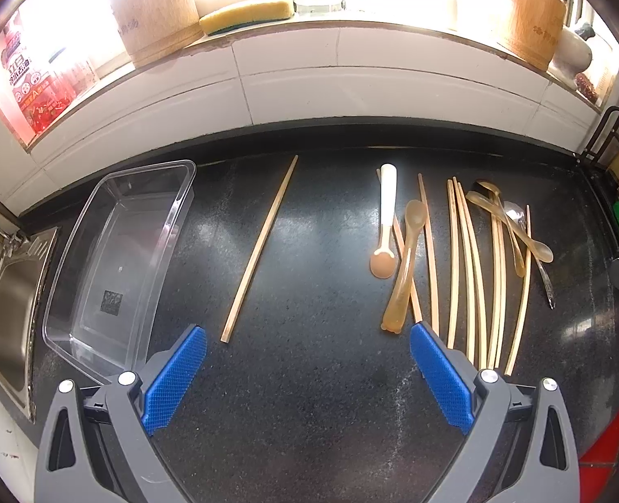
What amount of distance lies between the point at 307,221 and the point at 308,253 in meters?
0.039

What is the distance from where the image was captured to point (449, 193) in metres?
0.269

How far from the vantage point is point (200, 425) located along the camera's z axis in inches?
6.98

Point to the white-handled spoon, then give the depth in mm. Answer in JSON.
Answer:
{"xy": [387, 217], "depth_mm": 251}

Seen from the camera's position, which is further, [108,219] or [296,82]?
[108,219]

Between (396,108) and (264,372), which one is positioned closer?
(264,372)

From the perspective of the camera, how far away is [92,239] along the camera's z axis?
0.897 ft

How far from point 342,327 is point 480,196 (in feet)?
0.766

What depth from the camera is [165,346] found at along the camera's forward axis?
0.701ft

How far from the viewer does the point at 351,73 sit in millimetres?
237

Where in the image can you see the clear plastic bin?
(116, 267)

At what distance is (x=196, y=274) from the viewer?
9.80 inches

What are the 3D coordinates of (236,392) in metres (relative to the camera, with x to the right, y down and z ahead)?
(-0.065, 0.126, 0.193)

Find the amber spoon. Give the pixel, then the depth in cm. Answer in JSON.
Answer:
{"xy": [405, 271], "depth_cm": 22.2}

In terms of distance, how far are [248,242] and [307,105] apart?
0.608ft

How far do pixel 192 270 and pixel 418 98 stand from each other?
347 mm

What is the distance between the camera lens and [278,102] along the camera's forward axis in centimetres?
27.2

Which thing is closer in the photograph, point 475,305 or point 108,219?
point 475,305

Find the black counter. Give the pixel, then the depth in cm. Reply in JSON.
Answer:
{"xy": [312, 398], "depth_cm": 18.8}

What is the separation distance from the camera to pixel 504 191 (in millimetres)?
274

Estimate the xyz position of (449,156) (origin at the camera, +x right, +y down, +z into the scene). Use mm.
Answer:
(203, -137, 306)
